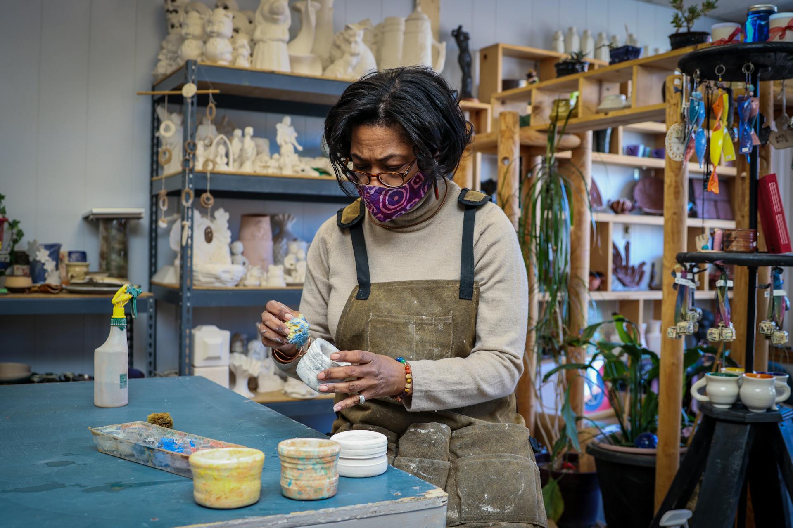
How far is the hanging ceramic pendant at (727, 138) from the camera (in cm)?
219.9
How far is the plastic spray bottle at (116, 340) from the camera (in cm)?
165.7
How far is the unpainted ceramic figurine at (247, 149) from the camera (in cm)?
359.0
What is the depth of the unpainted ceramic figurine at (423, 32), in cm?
403.9
